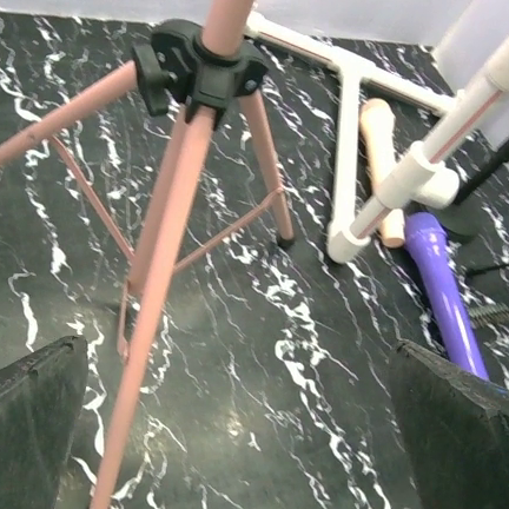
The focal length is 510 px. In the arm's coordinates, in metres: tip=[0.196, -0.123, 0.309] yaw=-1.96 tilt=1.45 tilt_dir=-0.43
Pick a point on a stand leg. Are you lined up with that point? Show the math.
Stand leg: at (141, 317)
Going straight down, the gripper lands at: (111, 498)
Gap right in the picture ≈ -0.011 m, after correcting for the viewing angle (in raw pixels, the point is right of the landing spot)
Gap up in the picture ≈ 0.079 m
Picture right, in the arm's axes = (cos(yaw), sin(yaw)) = (cos(-1.96), sin(-1.96)) = (-0.379, -0.925)
Picture up, in the arm's axes = (-sin(yaw), cos(yaw)) = (0.925, -0.379)
Move = gap right × picture right + gap up × picture up = -0.011 × (-0.379, -0.925) + 0.079 × (0.925, -0.379) = (0.077, -0.020) m
New position = tip + move = (0.196, -0.123) + (0.077, -0.020) = (0.273, -0.143) m
Length of the move = √(0.077² + (-0.020)²) = 0.080 m
Lined up (within 0.02 m)? 0.080 ≥ 0.02, so no
